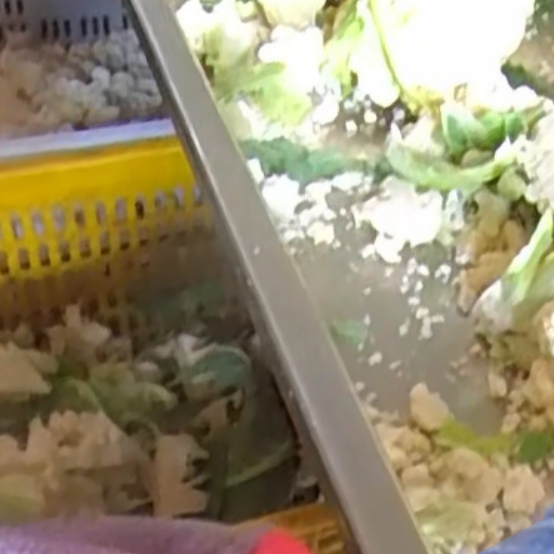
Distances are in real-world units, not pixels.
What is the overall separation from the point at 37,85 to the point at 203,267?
0.875 feet

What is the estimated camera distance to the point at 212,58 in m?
0.512

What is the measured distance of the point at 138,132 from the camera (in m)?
0.715

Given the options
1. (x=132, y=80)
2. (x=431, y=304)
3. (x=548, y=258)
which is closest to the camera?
(x=548, y=258)

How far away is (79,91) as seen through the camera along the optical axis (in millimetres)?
894

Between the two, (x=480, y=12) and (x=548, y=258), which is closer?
(x=548, y=258)

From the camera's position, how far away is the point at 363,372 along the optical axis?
0.391 meters

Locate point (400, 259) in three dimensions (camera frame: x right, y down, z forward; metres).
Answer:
(0.060, -0.008, 0.442)

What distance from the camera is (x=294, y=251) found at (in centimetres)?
44.1

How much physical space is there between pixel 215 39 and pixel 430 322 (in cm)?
22.2

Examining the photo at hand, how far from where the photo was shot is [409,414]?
1.227ft

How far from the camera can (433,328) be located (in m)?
0.413

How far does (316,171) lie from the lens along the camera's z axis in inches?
18.77

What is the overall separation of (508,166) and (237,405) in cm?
40.8

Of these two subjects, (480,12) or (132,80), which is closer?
(480,12)

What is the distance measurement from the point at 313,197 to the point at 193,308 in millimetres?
383

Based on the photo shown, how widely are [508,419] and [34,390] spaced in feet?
1.376

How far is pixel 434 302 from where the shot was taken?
42.2 centimetres

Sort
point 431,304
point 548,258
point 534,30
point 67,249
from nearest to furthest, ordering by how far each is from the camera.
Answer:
point 548,258, point 431,304, point 534,30, point 67,249

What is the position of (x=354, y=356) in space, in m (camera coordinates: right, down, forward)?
(0.034, 0.035, 0.398)

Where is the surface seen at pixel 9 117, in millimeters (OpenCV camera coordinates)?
(-254, -151, 862)

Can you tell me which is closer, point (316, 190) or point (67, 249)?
point (316, 190)

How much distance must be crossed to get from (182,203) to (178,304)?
0.386 ft
